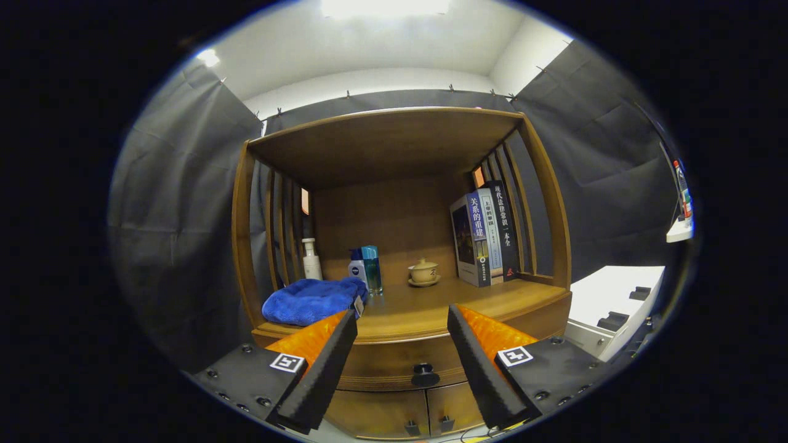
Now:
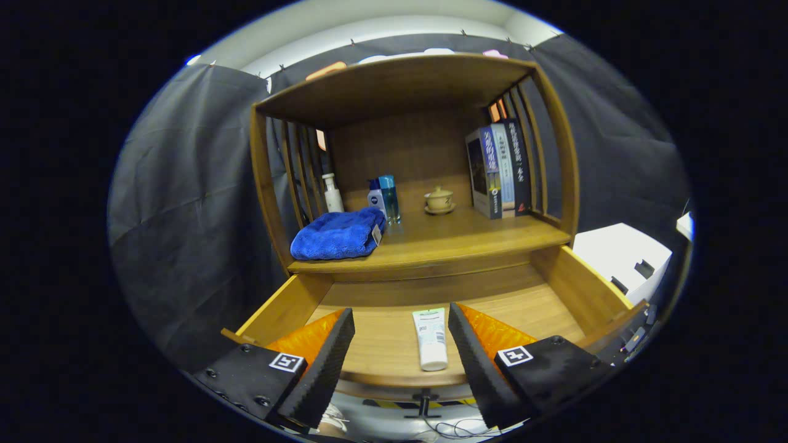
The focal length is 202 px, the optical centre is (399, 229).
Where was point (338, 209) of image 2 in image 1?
[317, 277]
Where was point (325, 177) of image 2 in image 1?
[305, 241]
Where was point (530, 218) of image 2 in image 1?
[519, 281]
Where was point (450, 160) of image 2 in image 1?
[435, 231]
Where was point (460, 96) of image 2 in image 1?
[446, 163]
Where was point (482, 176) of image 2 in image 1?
[469, 245]
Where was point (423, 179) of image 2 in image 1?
[407, 251]
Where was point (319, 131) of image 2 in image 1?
[304, 191]
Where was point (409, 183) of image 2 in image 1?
[393, 254]
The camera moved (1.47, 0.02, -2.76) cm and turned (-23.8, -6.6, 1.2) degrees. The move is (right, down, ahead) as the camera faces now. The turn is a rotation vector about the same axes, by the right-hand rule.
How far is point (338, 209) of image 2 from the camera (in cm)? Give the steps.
Same point in image 1: (317, 277)
Lens distortion: too large to triangulate
Depth ≈ 54.7 cm
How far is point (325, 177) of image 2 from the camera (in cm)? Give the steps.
Same point in image 1: (305, 241)
Lens distortion: too large to triangulate
Depth ≈ 51.6 cm
